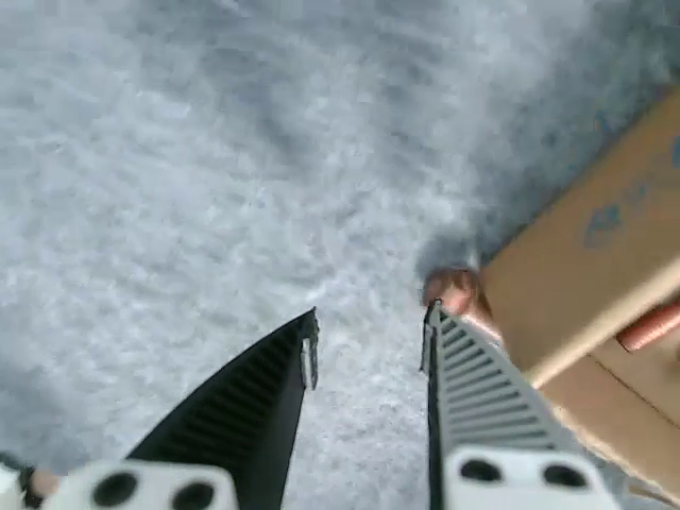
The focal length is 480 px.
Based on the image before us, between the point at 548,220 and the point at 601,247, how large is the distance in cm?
2.4

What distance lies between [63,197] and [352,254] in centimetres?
9.6

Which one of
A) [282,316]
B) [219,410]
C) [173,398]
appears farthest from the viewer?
[173,398]

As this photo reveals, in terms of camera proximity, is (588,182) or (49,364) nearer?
(588,182)

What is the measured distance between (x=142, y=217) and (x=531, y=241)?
0.124m

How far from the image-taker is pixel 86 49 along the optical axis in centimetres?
13.6

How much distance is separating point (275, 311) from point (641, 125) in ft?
0.414

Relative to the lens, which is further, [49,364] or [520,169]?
[49,364]

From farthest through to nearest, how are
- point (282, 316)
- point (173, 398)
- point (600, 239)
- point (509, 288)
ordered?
point (173, 398), point (282, 316), point (509, 288), point (600, 239)

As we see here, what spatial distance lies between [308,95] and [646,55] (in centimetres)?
9.2

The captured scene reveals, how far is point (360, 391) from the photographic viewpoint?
186 millimetres

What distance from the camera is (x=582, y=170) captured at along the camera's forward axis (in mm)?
144

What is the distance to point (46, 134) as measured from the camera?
0.483 feet

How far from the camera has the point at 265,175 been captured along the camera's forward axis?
149 millimetres

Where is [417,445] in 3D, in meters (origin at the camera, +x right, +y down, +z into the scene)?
(0.032, 0.078, 0.198)

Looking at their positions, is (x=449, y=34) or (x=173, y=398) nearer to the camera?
(x=449, y=34)

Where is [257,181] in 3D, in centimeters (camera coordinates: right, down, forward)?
(-2.6, -2.3, 15.0)

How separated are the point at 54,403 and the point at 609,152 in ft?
0.732

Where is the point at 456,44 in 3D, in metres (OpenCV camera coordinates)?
(0.032, -0.057, 0.130)

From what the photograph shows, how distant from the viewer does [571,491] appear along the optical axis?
0.232 feet

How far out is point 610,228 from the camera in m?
0.124

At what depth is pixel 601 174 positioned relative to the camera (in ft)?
0.450

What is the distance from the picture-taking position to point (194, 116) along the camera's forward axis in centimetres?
14.2
